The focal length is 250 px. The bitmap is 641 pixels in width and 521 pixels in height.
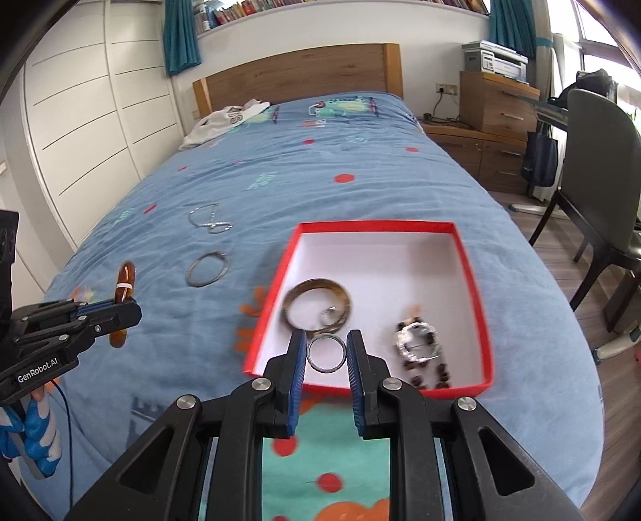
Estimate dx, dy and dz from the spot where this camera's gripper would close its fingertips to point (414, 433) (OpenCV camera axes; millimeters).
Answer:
(23, 7, -75)

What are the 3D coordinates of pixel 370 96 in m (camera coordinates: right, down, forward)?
(0.256, -1.013, 1.135)

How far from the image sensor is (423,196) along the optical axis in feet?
1.31

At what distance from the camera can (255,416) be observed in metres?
0.06

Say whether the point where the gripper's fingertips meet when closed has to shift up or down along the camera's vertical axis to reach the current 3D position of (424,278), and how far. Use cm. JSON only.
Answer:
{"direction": "up", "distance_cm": 3.1}

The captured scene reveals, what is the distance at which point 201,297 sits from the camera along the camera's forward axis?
291 mm

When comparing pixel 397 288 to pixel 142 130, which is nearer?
pixel 397 288

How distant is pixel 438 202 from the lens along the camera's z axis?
38.0 cm

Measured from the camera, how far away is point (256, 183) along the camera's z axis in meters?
0.54

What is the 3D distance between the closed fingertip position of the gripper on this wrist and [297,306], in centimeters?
14.6

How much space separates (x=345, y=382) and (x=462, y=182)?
0.49m

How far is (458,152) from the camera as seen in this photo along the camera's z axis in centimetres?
126.4

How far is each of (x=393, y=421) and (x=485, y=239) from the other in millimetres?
335

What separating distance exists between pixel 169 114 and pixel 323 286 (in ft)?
7.17

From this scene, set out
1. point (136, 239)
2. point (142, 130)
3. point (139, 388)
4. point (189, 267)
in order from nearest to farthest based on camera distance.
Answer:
point (139, 388)
point (189, 267)
point (136, 239)
point (142, 130)

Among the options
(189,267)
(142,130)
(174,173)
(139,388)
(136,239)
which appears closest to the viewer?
(139,388)

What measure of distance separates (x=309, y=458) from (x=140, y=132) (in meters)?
2.00

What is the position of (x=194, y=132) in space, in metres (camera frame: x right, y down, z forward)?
(-0.883, -0.945, 1.282)

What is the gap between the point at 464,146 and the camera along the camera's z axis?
48.29 inches

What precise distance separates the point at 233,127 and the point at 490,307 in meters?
1.51

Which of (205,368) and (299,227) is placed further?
(299,227)

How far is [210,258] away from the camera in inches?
13.80

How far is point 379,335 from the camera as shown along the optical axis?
230 mm

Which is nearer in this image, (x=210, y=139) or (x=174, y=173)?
(x=174, y=173)

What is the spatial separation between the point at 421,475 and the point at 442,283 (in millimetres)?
246

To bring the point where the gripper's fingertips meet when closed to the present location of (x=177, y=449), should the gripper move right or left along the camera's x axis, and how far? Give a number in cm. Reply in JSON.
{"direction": "left", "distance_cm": 4.0}

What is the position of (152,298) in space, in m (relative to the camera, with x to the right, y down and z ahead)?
(-0.262, 0.038, 0.306)
